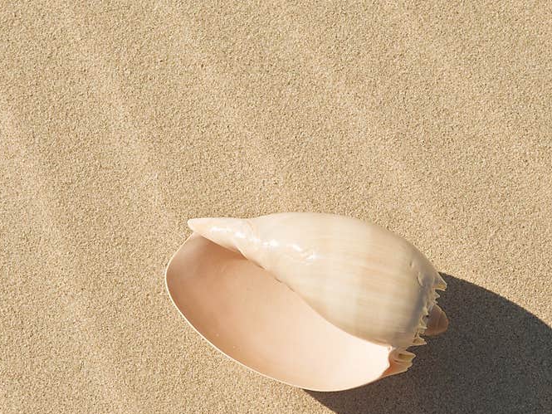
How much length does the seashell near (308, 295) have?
about 7.9 inches
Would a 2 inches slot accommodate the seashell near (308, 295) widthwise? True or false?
false
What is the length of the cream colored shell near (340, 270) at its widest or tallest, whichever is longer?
about 7.1 inches
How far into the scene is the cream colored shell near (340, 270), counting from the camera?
about 33.1 inches
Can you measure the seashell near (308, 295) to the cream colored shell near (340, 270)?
about 1.1 inches
